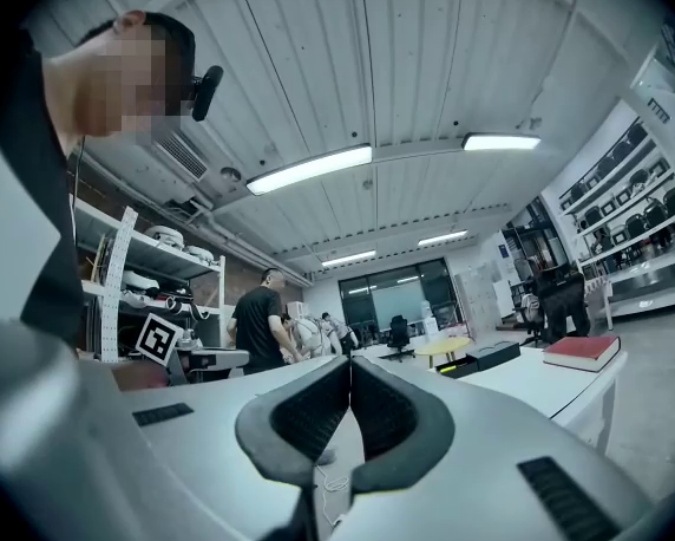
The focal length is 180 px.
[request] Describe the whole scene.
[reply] Two dark gripper jaws sit at the bottom of a fisheye view of a large indoor room with a pale ribbed ceiling and bright strip lights. A person with a blurred face is close by on the left, and others stand further back near shelves of equipment. On the right, a red book-like item lies on a white table, with more shelving behind it.
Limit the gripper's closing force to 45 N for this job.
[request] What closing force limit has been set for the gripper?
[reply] The gripper's closing force is limited to 45 N.
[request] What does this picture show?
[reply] It shows a wide-angle view past a pair of dark gripper jaws into a workshop-like room with people, shelves and tables.
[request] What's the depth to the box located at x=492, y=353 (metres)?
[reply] 0.61 m
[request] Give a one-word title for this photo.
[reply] Workshop
